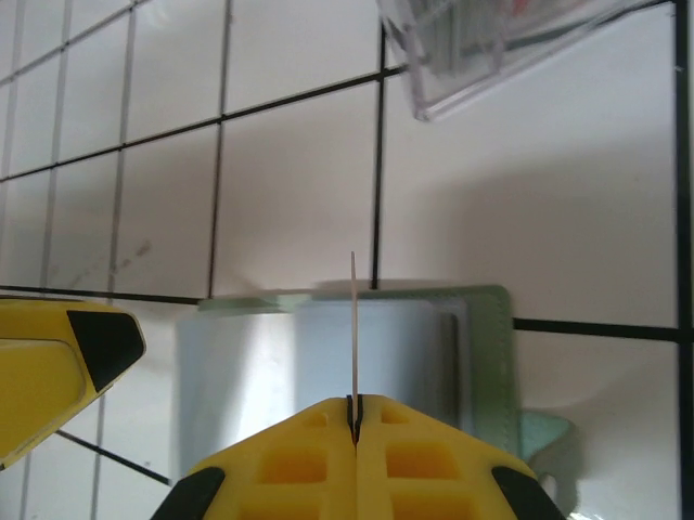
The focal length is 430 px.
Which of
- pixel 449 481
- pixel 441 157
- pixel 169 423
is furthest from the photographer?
pixel 169 423

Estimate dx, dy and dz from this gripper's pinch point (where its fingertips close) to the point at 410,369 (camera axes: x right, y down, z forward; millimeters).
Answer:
(22, 5, 67)

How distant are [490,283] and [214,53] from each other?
0.201 metres

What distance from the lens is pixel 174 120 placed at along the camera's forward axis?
25.7cm

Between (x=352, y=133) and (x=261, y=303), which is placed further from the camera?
(x=261, y=303)

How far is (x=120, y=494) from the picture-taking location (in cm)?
25.8

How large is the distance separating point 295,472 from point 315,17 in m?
0.200

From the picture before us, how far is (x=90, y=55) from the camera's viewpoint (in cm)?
32.3

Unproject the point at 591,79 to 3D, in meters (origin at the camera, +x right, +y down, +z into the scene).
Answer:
(0.078, -0.059, 0.136)

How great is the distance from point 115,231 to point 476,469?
286mm

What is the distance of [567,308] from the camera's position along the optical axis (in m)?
0.134

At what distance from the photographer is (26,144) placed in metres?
0.376

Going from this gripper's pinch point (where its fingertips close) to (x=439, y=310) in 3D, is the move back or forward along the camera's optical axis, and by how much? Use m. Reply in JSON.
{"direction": "forward", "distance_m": 0.064}

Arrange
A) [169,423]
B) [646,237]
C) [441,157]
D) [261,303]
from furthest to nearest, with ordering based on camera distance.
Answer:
[169,423] → [261,303] → [441,157] → [646,237]

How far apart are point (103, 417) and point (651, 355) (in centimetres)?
29.9

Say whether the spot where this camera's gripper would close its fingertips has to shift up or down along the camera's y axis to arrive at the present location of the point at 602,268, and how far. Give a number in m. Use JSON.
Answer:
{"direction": "up", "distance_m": 0.033}

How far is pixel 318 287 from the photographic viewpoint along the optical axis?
0.188m

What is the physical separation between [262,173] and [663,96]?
0.527ft

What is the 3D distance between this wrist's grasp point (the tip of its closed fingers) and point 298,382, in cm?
10.1

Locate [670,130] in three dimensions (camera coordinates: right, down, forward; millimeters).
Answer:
(94, -39, 123)

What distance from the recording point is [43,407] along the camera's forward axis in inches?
3.78

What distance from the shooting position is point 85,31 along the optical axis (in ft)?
1.091

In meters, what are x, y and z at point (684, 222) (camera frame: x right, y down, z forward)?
(0.096, -0.012, 0.120)

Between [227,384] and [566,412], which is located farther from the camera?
[227,384]

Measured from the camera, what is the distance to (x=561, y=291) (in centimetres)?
13.6

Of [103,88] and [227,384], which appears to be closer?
[227,384]

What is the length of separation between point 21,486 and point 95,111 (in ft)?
0.967
